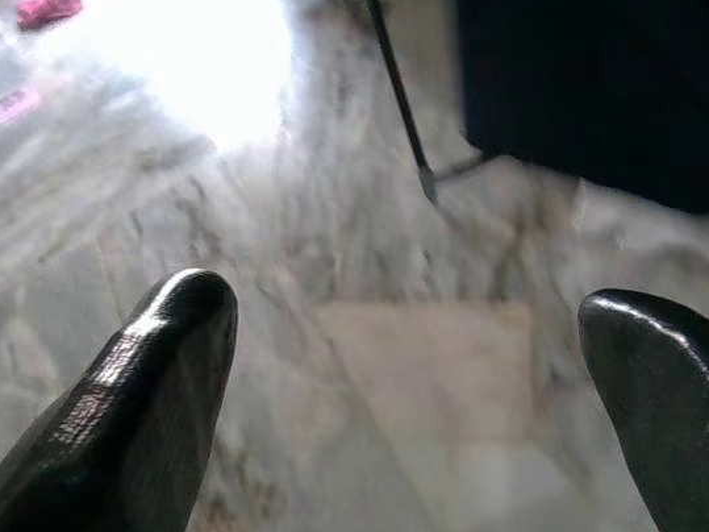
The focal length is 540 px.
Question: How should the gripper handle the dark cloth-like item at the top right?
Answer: Pinch it gently by its lower edge.

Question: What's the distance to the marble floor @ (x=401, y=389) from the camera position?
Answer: Roughly 0.791 metres.

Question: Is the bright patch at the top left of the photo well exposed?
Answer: No, it's overexposed with glare.

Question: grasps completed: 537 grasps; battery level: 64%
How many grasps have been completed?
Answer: 537 grasps have been completed.

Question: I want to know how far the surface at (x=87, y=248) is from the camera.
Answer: It's 1.089 metres away.

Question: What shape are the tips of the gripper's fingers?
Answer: The fingertips are rounded.

